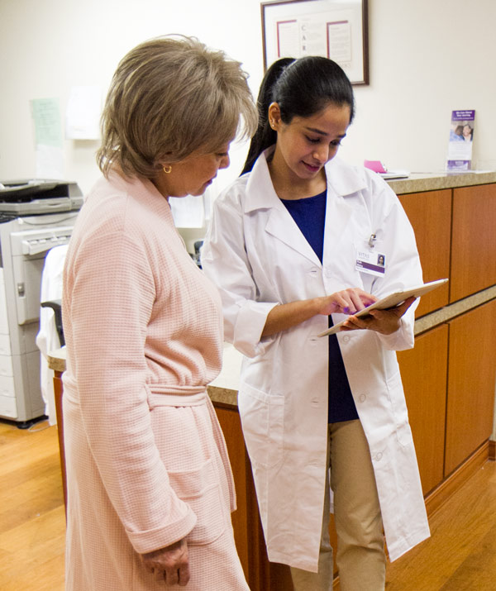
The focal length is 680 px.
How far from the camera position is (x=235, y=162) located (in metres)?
3.43

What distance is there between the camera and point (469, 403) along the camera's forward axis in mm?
2695

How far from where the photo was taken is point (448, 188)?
2324mm

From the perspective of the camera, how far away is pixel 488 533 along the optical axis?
7.77 ft

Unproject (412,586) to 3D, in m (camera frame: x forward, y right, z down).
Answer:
(2.08, 0.50, 0.89)

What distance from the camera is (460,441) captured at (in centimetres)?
267

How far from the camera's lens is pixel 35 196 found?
12.4ft

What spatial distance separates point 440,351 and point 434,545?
65 centimetres

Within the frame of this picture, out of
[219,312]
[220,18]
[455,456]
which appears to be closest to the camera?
[219,312]

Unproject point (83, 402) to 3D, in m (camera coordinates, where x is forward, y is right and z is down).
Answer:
(0.86, -0.21, 0.13)

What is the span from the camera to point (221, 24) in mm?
3342

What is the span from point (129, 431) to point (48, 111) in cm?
356

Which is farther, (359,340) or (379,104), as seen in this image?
(379,104)

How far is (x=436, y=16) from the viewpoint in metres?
2.80

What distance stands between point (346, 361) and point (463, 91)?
1768 millimetres

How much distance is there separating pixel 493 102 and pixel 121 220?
2293 mm

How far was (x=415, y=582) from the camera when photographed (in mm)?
2102

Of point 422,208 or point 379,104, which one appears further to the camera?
point 379,104

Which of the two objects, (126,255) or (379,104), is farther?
(379,104)

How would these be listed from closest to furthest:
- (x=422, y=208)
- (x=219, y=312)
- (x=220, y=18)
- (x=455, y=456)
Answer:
(x=219, y=312) → (x=422, y=208) → (x=455, y=456) → (x=220, y=18)

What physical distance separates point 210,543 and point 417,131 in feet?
7.76

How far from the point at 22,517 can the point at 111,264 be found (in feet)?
6.86

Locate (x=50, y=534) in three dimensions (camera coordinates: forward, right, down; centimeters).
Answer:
(249, -72, 87)
